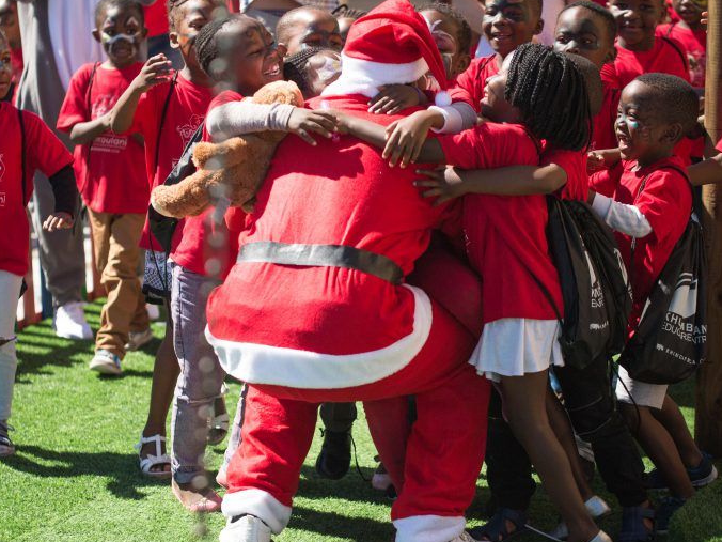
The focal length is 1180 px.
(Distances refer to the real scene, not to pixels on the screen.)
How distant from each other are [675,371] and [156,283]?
1.96 metres

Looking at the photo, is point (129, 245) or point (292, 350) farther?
point (129, 245)

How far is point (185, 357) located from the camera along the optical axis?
4209 mm

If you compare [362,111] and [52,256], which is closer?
[362,111]

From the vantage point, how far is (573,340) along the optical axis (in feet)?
11.5

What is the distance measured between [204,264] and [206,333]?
0.43 meters

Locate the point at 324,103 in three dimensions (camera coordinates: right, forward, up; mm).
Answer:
(-113, 3595, 513)

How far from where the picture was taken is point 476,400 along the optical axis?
3.60 metres

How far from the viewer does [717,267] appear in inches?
180

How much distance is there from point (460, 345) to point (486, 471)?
3.73ft

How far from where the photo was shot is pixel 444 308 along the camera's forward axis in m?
3.53

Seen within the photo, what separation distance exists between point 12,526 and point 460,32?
2.87 meters

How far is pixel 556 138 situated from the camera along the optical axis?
3.59 m

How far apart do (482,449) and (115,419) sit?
7.17 ft

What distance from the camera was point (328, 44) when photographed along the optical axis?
5246 mm

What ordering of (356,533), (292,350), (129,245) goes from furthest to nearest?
(129,245), (356,533), (292,350)

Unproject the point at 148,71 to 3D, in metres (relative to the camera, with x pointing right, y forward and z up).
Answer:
(-0.82, 4.51, 0.77)

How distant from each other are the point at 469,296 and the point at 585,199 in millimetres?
561

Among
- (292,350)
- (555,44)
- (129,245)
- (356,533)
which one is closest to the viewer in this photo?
(292,350)

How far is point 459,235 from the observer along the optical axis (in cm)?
366

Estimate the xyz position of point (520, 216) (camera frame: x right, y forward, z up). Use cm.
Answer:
(47, 347, 16)

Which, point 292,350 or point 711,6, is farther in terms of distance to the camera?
point 711,6

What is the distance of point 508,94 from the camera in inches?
142
